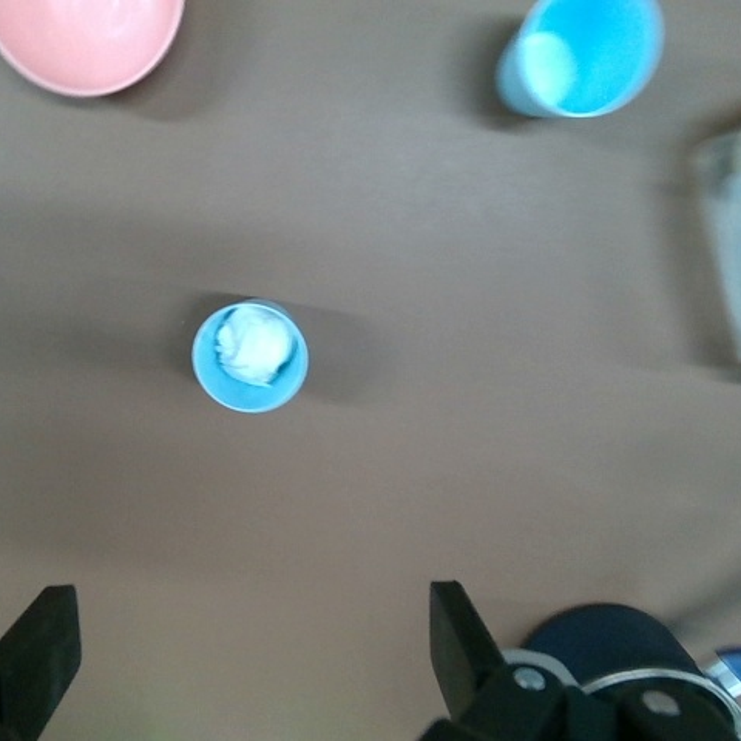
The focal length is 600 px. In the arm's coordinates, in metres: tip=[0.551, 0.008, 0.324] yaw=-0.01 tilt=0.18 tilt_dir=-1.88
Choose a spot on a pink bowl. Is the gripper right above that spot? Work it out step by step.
Pink bowl: pixel (81, 39)
Going straight down, the gripper lands at: (297, 342)
Offset right in the picture ≈ -0.151 m
Offset up in the picture ≈ 0.213 m
Picture right, in the arm's axes = (cos(yaw), sin(yaw)) = (cos(-0.01), sin(-0.01)) = (1.000, -0.010)
Picture up, in the arm's axes = (-sin(yaw), cos(yaw)) = (0.010, 1.000)
Move = offset right × picture right + offset up × picture up = -0.151 × (1.000, -0.010) + 0.213 × (0.010, 1.000) = (-0.149, 0.215) m
Target = tip + move = (0.551, 0.008) + (-0.149, 0.215) = (0.402, 0.223) m
Distance to move = √((-0.149)² + 0.215²) = 0.262 m
Lined up (within 0.02 m)? 0.262 ≥ 0.02, so no
